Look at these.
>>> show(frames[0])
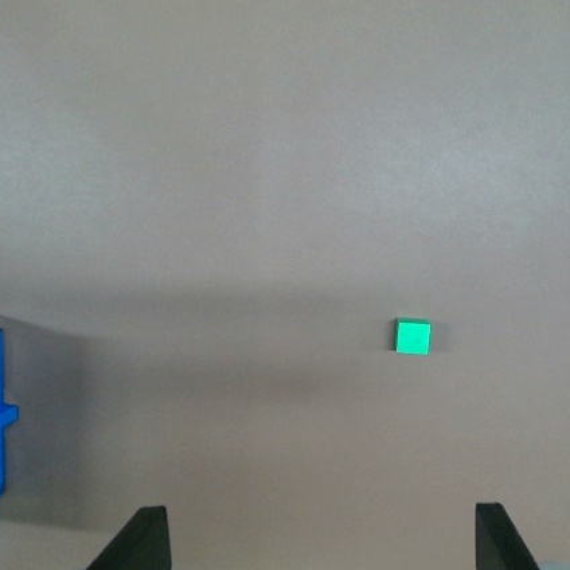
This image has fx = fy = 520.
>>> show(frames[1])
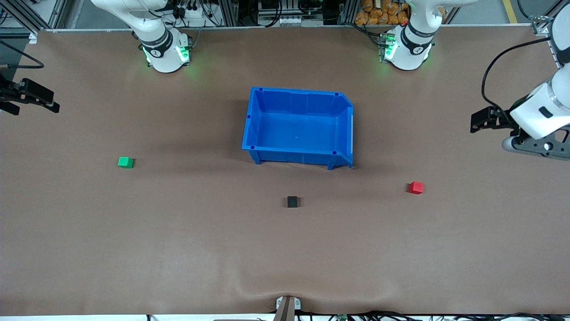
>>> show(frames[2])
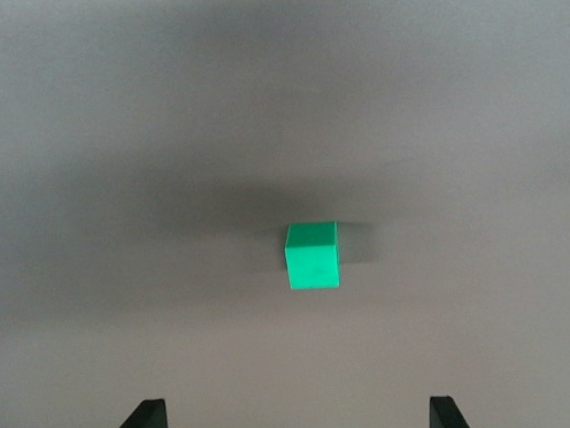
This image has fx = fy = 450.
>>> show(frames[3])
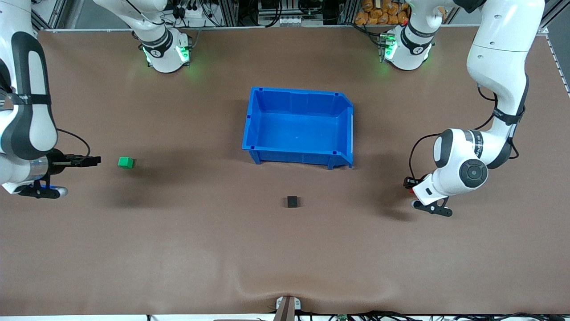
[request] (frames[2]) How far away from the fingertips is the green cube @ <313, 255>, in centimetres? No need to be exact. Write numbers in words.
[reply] sixteen centimetres
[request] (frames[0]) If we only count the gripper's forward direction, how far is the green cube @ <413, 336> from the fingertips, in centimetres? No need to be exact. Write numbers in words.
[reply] forty-three centimetres
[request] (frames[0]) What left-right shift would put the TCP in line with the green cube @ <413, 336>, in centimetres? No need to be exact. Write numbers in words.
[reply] right: eight centimetres
